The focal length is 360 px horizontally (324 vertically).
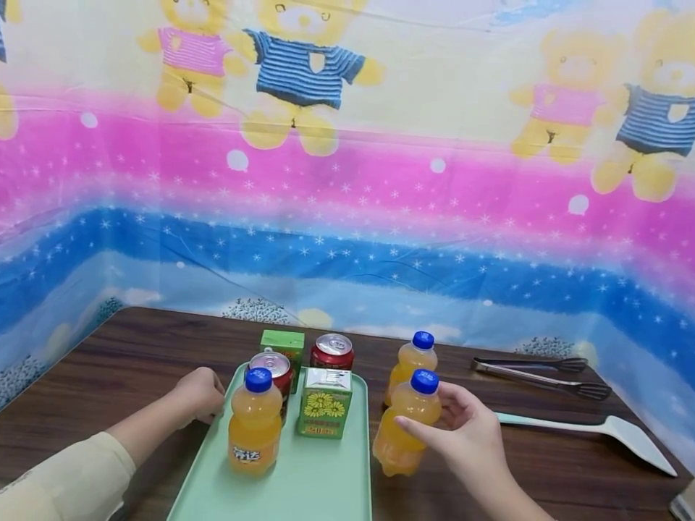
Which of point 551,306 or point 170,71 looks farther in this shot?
point 551,306

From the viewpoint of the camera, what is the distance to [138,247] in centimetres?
70.0

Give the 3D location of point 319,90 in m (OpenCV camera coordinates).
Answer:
(-0.049, -0.327, 0.626)

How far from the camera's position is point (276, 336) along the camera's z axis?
1.795 feet

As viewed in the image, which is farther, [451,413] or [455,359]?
[455,359]

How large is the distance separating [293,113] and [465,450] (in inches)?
23.51

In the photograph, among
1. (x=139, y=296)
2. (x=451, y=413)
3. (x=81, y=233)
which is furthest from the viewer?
(x=139, y=296)

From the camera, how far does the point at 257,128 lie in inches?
24.67

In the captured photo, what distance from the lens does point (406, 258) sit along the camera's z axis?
734 millimetres

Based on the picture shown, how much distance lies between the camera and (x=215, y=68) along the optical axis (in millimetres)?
585

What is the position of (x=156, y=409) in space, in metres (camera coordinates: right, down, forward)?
(-0.207, 0.179, 0.382)

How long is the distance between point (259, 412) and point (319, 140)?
499 mm

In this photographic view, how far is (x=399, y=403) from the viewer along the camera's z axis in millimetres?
421

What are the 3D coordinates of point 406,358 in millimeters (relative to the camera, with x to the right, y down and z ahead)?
(86, 162, 541)

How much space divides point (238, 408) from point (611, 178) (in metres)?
0.768

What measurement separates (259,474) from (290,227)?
448mm

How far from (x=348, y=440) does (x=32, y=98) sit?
0.677 metres

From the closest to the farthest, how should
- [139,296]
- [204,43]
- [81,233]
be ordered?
[204,43], [81,233], [139,296]

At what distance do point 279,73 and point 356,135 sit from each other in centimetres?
17.1

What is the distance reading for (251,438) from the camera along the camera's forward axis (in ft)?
1.339

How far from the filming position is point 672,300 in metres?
0.651

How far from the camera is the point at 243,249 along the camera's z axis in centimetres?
70.5

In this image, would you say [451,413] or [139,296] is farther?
[139,296]
